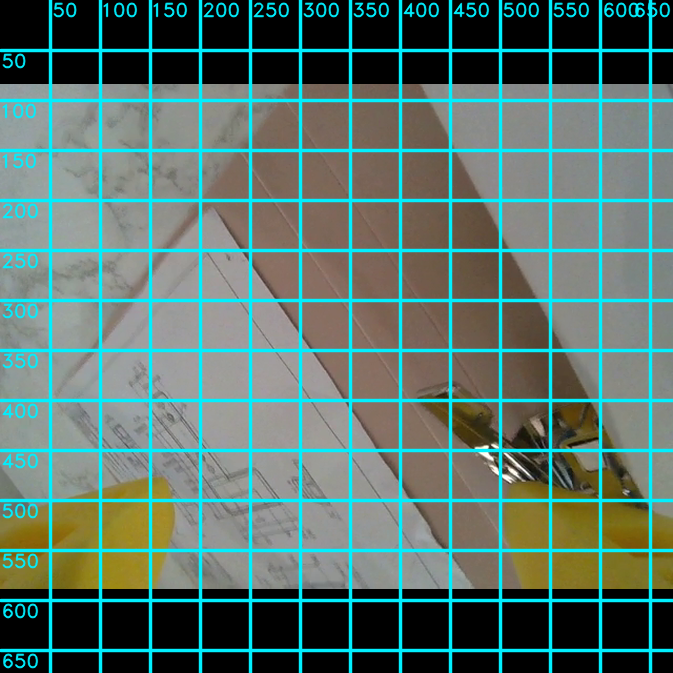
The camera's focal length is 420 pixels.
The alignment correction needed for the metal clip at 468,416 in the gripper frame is 34 mm to the right and 8 mm up.
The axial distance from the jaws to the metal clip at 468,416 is 21 mm.
